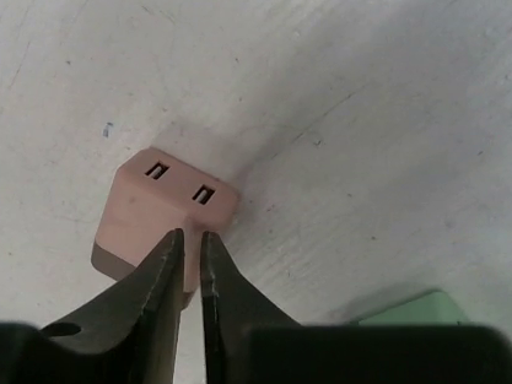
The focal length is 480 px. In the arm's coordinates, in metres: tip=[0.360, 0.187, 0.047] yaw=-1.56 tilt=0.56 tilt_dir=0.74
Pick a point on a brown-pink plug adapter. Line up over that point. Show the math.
Brown-pink plug adapter: pixel (159, 195)
Going straight down, the gripper lands at: (199, 235)
Error right in the image ≈ -0.015 m
Error up in the image ≈ 0.010 m
Image right, in the arm's axes = (cos(yaw), sin(yaw)) = (cos(-1.56), sin(-1.56)) = (0.011, -1.000)
Image up, in the arm's axes = (-sin(yaw), cos(yaw)) = (1.000, 0.011)
Move = error right * image right + error up * image up = -0.015 * (0.011, -1.000) + 0.010 * (1.000, 0.011) = (0.010, 0.015) m
Goal = tip + move = (0.360, 0.187) + (0.010, 0.015) = (0.370, 0.202) m
Length of the move = sqrt(0.010^2 + 0.015^2) = 0.018 m
Lined up already (within 0.02 m)? 0.018 < 0.02, so yes
